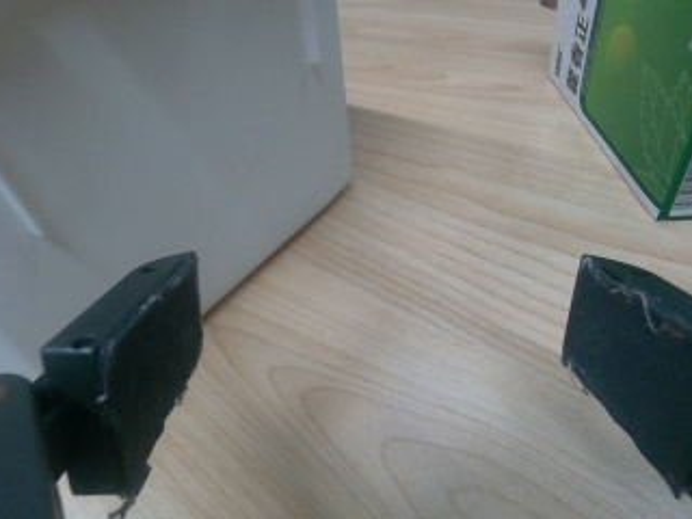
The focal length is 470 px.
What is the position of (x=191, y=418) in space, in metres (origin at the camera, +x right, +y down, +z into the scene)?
(-0.048, 0.049, 0.145)

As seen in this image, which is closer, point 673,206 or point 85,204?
point 85,204

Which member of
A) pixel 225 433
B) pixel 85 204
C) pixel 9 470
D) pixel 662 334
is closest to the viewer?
pixel 9 470

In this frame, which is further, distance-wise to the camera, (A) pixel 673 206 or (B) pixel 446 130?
(B) pixel 446 130

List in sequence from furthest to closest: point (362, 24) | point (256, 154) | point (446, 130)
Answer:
point (362, 24) > point (446, 130) > point (256, 154)

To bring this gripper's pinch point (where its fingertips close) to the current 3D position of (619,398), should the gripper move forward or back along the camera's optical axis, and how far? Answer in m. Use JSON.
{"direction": "back", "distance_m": 0.031}

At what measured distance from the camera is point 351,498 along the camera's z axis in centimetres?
12.3

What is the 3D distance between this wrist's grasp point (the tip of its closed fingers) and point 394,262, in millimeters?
74

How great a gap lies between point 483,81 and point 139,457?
0.946ft

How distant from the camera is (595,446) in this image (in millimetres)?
126

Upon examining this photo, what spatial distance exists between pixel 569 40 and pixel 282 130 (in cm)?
17.5

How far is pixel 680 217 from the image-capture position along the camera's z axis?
0.597 feet

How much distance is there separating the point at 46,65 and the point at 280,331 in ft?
0.340

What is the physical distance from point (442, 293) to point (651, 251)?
0.079 meters

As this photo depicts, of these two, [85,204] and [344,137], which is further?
[344,137]

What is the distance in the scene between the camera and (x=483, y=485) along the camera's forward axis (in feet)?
0.399

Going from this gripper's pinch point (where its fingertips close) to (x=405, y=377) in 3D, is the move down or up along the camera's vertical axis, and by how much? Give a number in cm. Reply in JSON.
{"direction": "down", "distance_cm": 3.0}

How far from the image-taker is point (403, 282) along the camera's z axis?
0.177m

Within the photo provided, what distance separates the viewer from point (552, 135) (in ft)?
0.783

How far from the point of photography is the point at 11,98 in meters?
0.096

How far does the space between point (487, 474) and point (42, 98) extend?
0.460 ft

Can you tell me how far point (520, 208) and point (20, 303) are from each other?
7.06 inches

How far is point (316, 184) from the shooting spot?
0.195 m

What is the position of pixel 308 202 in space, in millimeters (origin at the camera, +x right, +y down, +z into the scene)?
(-16, -24, 194)

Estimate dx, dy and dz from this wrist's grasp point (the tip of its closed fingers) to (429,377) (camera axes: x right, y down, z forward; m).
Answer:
(0.019, 0.030, 0.034)

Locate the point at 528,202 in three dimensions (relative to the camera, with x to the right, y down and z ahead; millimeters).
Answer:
(78, -25, 203)

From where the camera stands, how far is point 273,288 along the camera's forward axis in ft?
0.598
